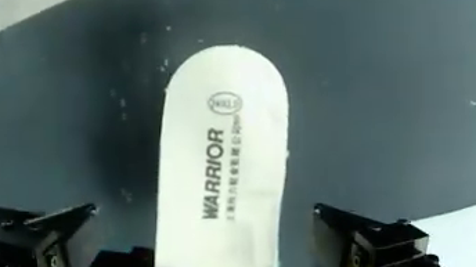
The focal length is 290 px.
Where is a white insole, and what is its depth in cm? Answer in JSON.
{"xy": [223, 186], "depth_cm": 15.2}
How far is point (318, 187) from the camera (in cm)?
32.7
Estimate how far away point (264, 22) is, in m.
0.286
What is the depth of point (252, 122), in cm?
14.8
